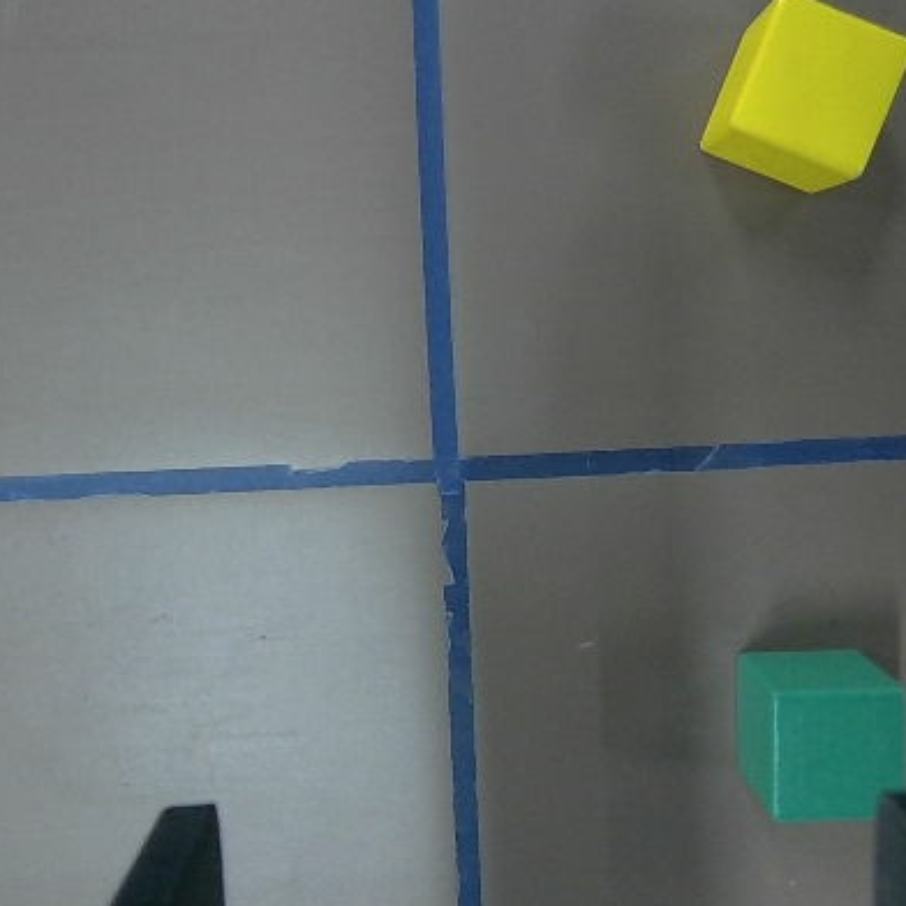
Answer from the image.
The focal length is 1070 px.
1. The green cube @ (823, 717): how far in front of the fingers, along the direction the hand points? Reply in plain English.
22 cm more.
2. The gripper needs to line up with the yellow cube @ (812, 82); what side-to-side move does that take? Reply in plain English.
About 11 cm right.
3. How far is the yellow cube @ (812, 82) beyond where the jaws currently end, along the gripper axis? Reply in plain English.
Around 22 cm to go.
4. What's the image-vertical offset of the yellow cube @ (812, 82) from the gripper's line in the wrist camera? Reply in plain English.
Jog 16 cm up.
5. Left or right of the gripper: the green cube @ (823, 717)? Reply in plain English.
Easy: right.
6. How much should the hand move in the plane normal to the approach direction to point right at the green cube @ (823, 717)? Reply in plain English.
It's 12 cm right and 7 cm down in the gripper's frame.
